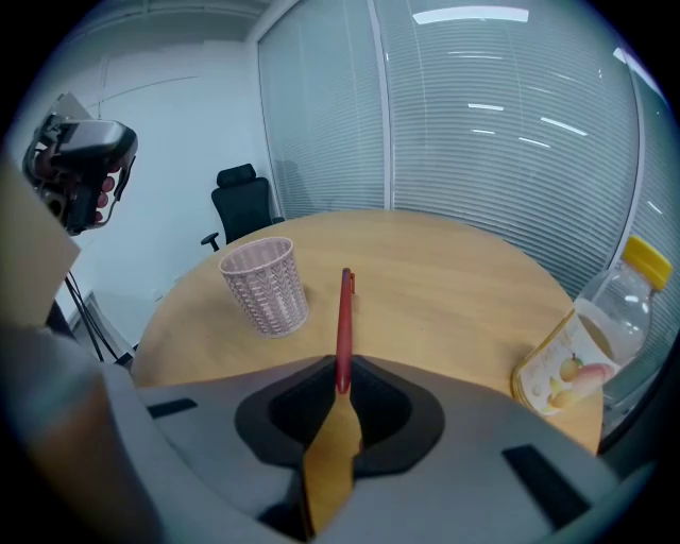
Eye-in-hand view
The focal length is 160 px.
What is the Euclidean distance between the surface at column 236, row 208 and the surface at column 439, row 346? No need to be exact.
around 1.60 metres
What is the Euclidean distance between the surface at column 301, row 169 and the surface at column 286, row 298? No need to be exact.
around 1.17 metres
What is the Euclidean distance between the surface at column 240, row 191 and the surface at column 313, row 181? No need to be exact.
around 0.71 metres
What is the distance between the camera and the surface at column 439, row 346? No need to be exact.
around 0.16 metres
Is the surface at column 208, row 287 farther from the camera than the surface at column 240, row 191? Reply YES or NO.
NO
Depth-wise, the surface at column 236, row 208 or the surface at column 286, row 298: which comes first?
the surface at column 286, row 298
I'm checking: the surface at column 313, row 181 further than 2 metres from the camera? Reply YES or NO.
NO
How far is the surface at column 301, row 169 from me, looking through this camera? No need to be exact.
around 1.01 metres
